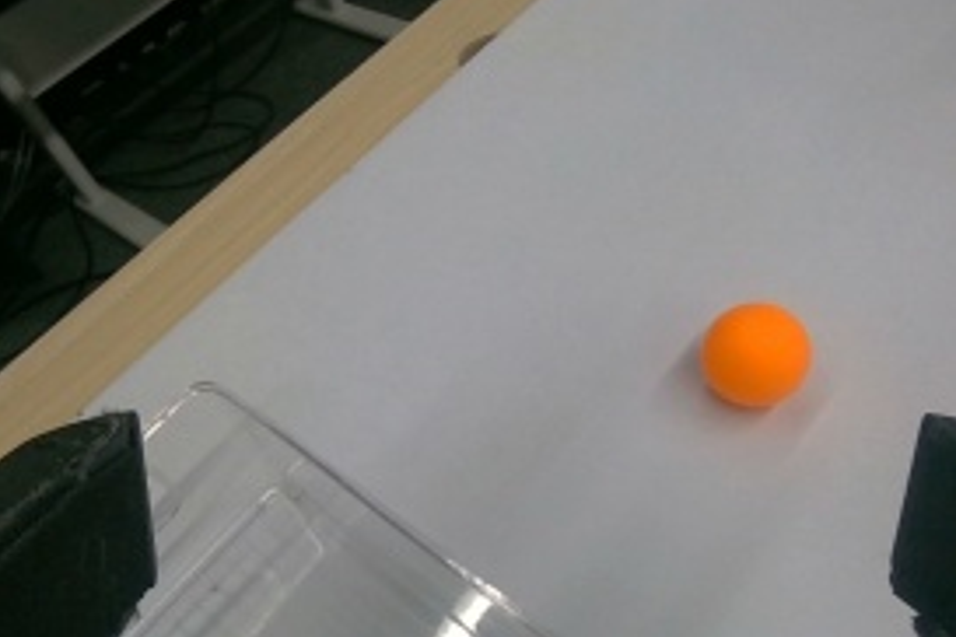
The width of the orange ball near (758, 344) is 4.0 centimeters.
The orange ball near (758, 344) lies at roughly 28.2 centimeters from the camera.
